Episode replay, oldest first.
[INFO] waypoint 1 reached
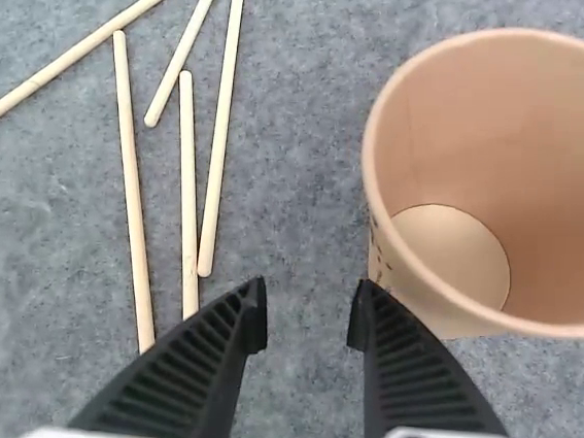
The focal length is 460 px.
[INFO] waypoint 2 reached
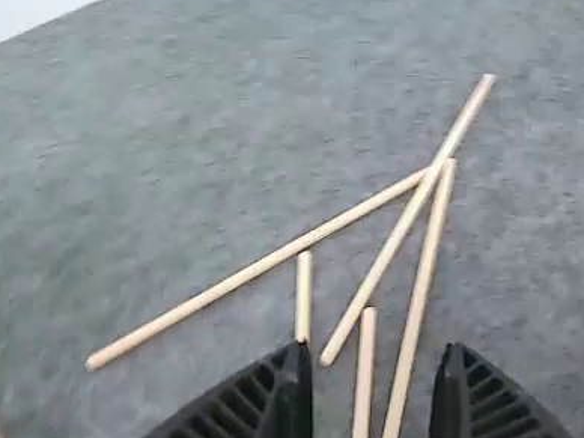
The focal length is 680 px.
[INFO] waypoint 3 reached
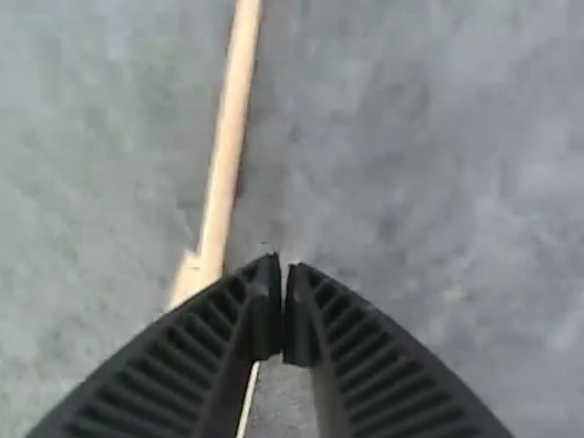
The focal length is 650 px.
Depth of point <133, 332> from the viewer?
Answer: 165 mm.
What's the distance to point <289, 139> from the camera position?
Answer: 157 mm.
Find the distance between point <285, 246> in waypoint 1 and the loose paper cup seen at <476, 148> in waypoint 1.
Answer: 81 mm.
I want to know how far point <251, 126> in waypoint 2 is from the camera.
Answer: 363 mm.
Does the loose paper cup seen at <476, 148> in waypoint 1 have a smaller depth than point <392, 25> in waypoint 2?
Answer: Yep.
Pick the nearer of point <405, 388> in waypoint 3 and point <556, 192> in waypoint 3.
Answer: Point <405, 388> in waypoint 3.
